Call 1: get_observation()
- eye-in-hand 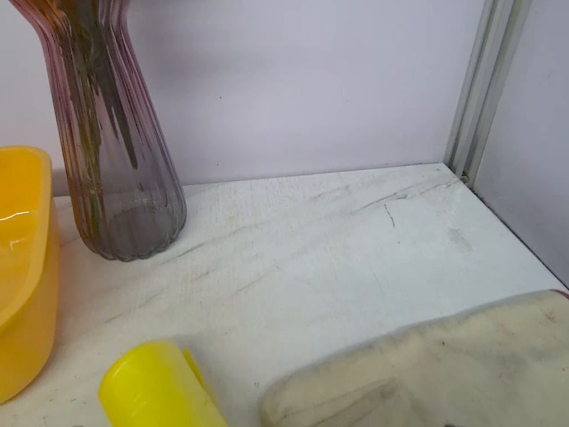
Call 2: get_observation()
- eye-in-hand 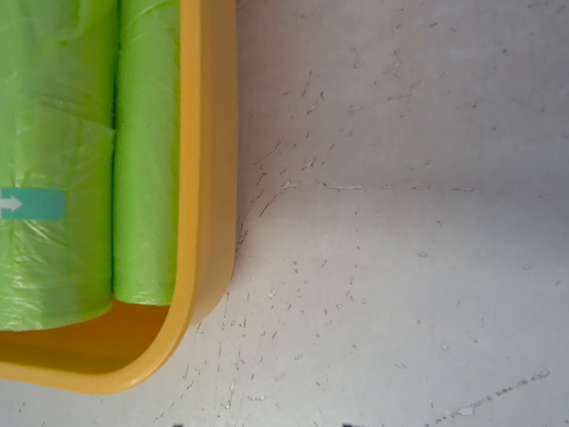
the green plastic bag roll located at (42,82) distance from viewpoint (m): 0.129
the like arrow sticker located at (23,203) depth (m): 0.127
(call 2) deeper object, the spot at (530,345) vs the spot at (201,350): spot at (201,350)
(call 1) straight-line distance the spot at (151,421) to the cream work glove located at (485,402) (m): 0.195
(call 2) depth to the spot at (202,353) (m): 0.209
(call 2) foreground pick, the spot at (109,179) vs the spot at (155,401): spot at (109,179)
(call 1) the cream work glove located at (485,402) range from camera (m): 0.232
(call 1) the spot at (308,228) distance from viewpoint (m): 0.389
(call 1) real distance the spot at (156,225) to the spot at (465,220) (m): 0.312
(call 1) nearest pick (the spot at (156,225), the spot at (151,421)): spot at (151,421)
